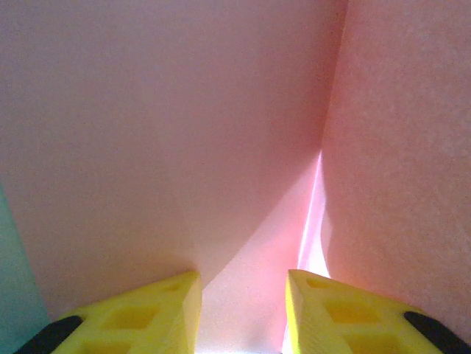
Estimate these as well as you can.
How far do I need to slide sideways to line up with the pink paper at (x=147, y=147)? 2.1 cm to the left
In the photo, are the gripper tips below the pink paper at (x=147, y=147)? yes
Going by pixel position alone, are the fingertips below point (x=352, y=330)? no
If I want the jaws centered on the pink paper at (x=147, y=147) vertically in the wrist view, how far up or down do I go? 5.0 cm up
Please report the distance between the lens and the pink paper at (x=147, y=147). 6.4 cm
